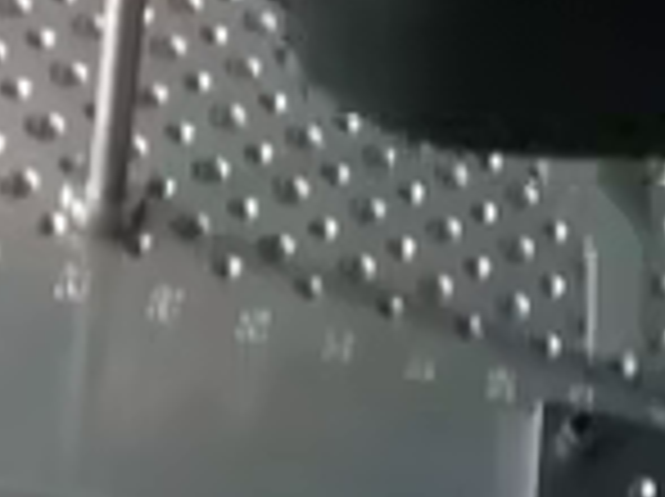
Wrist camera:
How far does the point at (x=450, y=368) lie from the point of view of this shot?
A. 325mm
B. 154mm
A
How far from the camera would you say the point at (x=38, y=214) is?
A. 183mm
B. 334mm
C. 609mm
B
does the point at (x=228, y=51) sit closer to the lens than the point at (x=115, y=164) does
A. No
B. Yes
A
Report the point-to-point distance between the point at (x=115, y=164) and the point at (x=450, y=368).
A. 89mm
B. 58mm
A
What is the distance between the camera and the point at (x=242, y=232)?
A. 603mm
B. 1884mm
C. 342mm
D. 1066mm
C
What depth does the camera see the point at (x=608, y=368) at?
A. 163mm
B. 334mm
B
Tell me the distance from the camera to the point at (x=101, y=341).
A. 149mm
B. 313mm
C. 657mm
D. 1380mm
B
